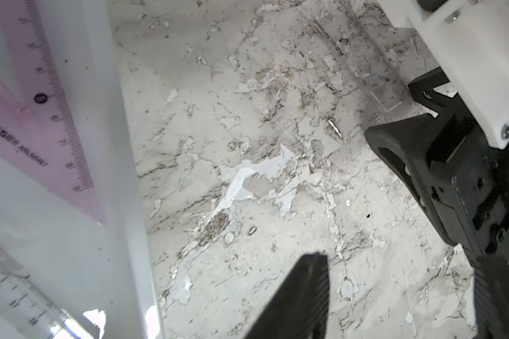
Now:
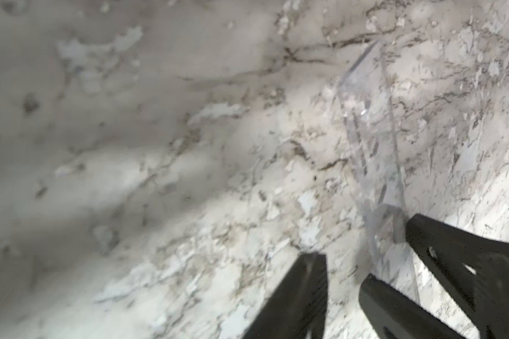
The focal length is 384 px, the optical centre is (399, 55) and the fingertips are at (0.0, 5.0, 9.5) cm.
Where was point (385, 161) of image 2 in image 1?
[374, 43]
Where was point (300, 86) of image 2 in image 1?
out of view
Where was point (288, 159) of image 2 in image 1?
[310, 35]
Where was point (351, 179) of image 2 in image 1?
[355, 52]
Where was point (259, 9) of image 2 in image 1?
out of view
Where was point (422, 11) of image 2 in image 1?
out of view
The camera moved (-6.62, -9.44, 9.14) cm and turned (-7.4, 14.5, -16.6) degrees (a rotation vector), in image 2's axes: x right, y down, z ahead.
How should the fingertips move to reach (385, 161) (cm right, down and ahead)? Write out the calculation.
Match in image 1: (374, 43)
Lens distortion: small
Corrected for the turn = (374, 43) rotated by (7.4, -14.5, 16.6) degrees = (285, -30)
Disparity in y = -30 − 161 = -191 px
Pixels from centre = -30 − 55 = -85 px
Depth = (focal length × move down − pixels from centre × move ahead) / disparity = (384 × (-9.44) − (-85) × 9.14) / (-191) = (-3624.96 − (-776.9)) / (-191) = -2848.06 / (-191) = 14.9 cm
Right of the camera ≈ -0.6 cm
Down from the camera ≈ 3.9 cm
From the fingertips = (right, down, depth) − fingertips = (-0.6, 3.9, 14.9) − (0.0, 5.0, 9.5) = (-0.6, -1.1, 5.4) cm
Would closing now pinch that exact spot? no
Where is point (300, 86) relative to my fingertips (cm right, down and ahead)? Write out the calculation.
Match in image 1: out of view, so can't triangulate
Depth ≈ 11.6 cm
Right of the camera = (x − centre x) × depth / focal length = (300 − 399) × 11.6 / 384 = -3.0 cm
Down from the camera = (y − centre y) × depth / focal length = (86 − 55) × 11.6 / 384 = 0.9 cm
From the fingertips = (right, down, depth) − fingertips = (-3.0, 0.9, 11.6) − (0.0, 5.0, 9.5) = (-3.0, -4.1, 2.1) cm
Would closing now pinch that exact spot? no
